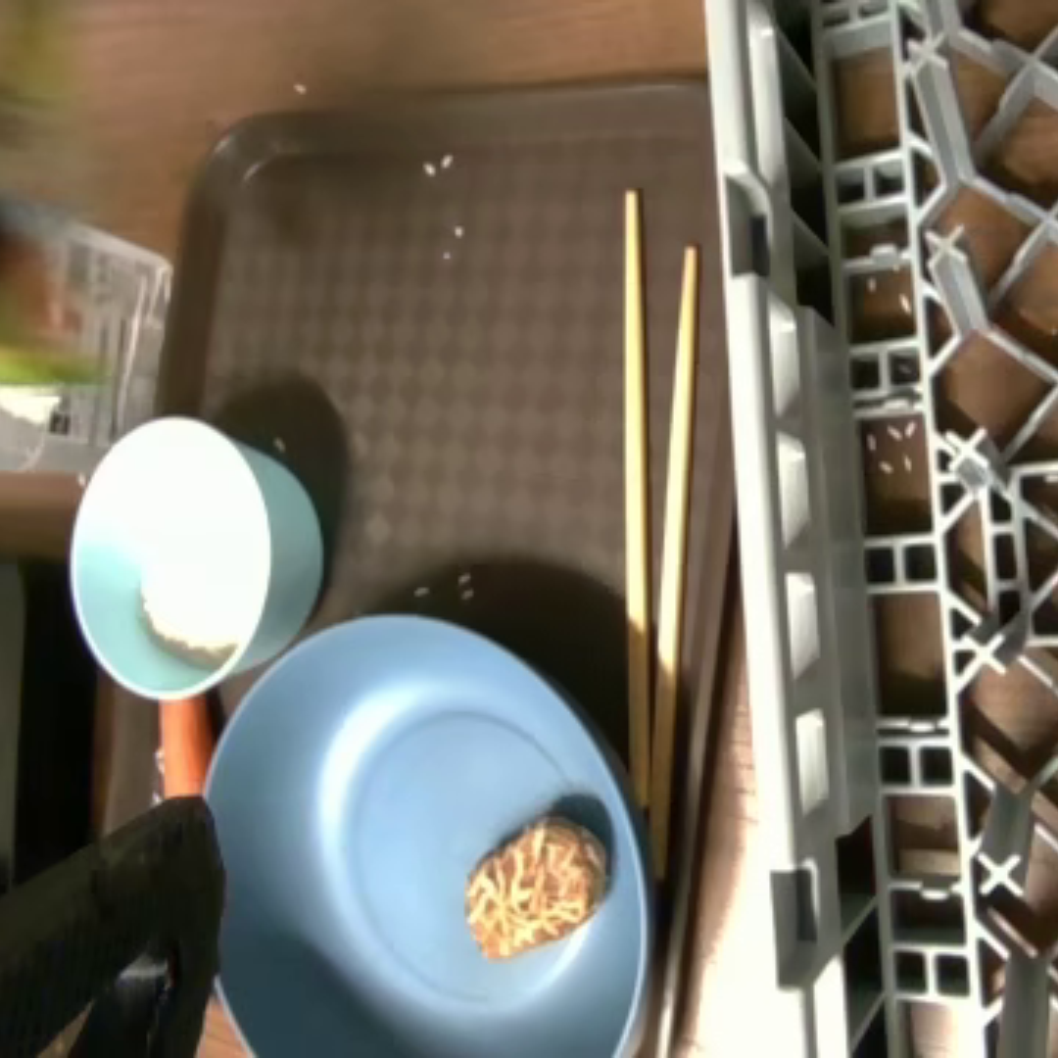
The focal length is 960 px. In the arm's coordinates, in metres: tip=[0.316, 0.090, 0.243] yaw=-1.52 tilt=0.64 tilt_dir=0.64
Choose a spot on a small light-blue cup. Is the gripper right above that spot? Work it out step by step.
Small light-blue cup: pixel (177, 483)
Spot straight below the gripper: (948, 689)
Offset right in the picture ≈ -0.333 m
Offset up in the picture ≈ 0.083 m
Picture right, in the arm's axes = (cos(yaw), sin(yaw)) = (cos(-1.52), sin(-1.52)) = (0.051, -0.999)
Picture up, in the arm's axes = (-sin(yaw), cos(yaw)) = (0.999, 0.051)
Move = offset right * picture right + offset up * picture up = -0.333 * (0.051, -0.999) + 0.083 * (0.999, 0.051) = (0.066, 0.337) m
Goal = tip + move = (0.316, 0.090) + (0.066, 0.337) = (0.382, 0.427) m
Distance to move = sqrt(0.066^2 + 0.337^2) = 0.343 m
Lined up (within 0.02 m)? 0.343 >= 0.02, so no
